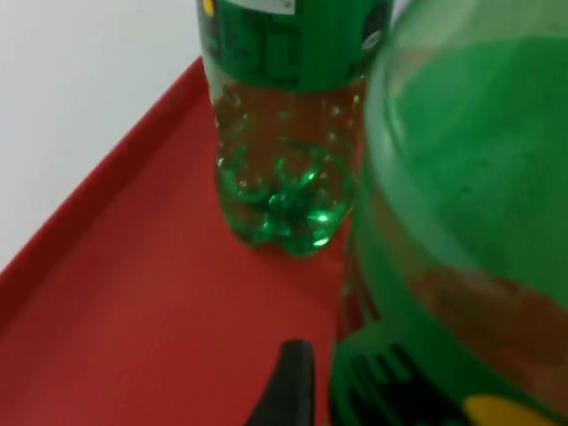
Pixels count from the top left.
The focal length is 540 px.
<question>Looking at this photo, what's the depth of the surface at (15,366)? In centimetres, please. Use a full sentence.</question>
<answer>From the lens, the surface at (15,366) is about 21.0 centimetres away.</answer>
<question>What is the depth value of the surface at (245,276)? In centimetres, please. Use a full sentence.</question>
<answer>Measured from the camera, the surface at (245,276) is 23.9 centimetres away.</answer>
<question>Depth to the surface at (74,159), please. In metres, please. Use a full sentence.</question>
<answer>Seen from the camera, the surface at (74,159) lies at a depth of 0.282 metres.</answer>
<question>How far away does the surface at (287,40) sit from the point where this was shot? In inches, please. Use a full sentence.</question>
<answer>The surface at (287,40) appears at a camera distance of 5.9 inches.</answer>
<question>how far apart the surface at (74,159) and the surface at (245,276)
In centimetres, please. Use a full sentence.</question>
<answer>The real-world distance between the surface at (74,159) and the surface at (245,276) is approximately 11.6 centimetres.</answer>
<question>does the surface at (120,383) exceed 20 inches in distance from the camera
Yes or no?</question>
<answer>No</answer>
